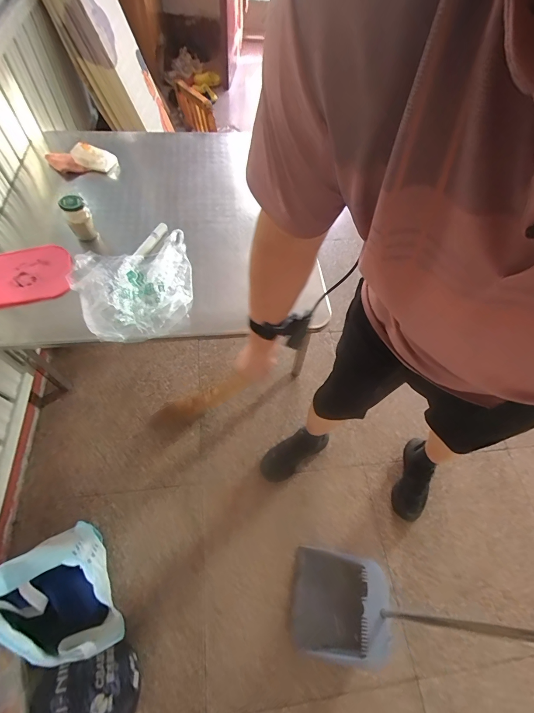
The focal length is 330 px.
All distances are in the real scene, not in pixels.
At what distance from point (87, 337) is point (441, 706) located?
4.489ft

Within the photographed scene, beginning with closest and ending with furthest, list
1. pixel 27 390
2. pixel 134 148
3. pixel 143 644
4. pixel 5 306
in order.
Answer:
1. pixel 5 306
2. pixel 143 644
3. pixel 27 390
4. pixel 134 148

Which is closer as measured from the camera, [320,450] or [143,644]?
[143,644]

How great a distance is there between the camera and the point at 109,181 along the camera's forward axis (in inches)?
42.54

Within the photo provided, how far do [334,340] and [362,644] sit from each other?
100.5 centimetres

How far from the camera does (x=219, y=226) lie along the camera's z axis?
1.055 meters

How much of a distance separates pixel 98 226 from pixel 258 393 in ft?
2.551

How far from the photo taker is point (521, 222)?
0.620 feet

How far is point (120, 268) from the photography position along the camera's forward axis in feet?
2.753

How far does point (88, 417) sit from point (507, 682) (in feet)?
4.971

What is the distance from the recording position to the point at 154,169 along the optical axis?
1112 millimetres

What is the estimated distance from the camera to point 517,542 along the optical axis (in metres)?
1.109

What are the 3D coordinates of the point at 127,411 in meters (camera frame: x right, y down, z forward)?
(-0.510, 0.200, 1.190)

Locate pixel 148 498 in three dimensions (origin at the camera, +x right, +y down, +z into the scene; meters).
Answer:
(-0.392, 0.467, 1.074)

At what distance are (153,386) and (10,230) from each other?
650mm

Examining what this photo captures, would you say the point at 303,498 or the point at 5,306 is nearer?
the point at 5,306

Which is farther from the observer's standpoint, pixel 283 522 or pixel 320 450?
pixel 320 450

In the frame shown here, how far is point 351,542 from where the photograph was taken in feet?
3.427

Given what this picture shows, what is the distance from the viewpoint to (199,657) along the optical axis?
89.9cm

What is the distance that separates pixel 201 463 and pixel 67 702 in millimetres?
608

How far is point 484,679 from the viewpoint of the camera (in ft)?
3.030

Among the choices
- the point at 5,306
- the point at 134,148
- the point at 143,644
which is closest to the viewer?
the point at 5,306

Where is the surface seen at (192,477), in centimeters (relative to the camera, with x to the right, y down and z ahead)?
(-25.4, 41.4, 111.1)
